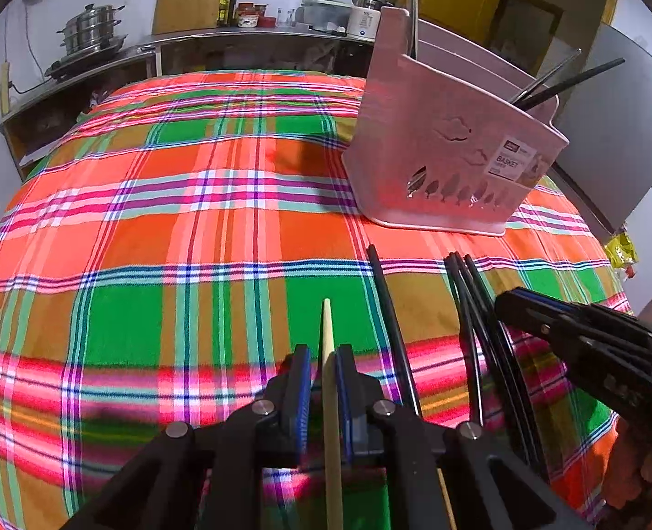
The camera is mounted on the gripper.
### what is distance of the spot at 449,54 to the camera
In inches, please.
about 5.2 inches

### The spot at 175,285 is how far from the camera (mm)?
about 131 millimetres

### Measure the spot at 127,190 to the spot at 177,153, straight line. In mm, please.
about 54 millimetres

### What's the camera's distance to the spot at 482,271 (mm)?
about 183 millimetres

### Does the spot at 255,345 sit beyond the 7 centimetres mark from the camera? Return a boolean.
true

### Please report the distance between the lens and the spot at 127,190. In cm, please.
about 16.3 centimetres

